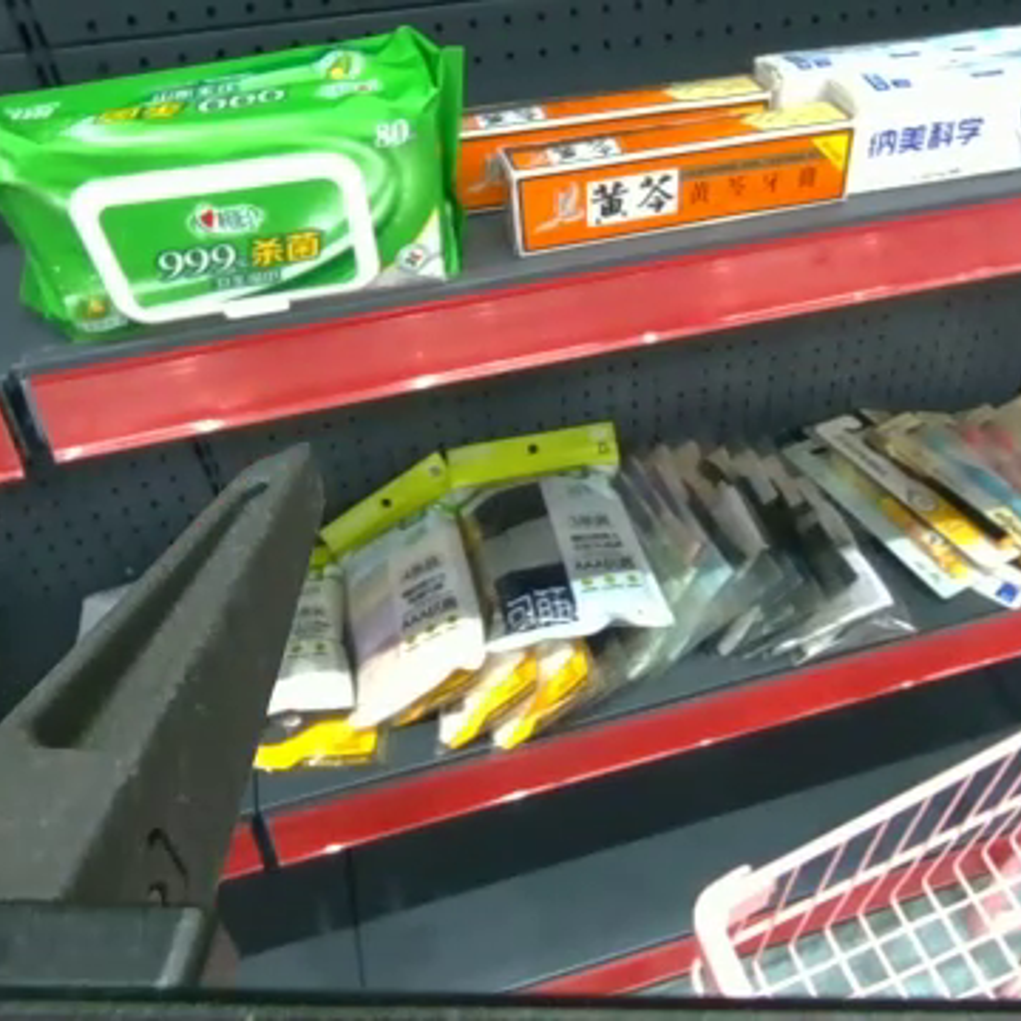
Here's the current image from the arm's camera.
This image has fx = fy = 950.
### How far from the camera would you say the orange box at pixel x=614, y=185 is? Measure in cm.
about 46.1 cm

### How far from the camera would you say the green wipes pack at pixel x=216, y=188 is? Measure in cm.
about 37.5 cm

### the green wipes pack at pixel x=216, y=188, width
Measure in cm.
about 10.0 cm

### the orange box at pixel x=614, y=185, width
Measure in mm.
about 48 mm

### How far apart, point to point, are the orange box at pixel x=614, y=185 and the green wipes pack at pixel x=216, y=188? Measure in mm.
about 184 mm

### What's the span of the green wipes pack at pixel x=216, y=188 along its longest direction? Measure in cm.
about 18.3 cm

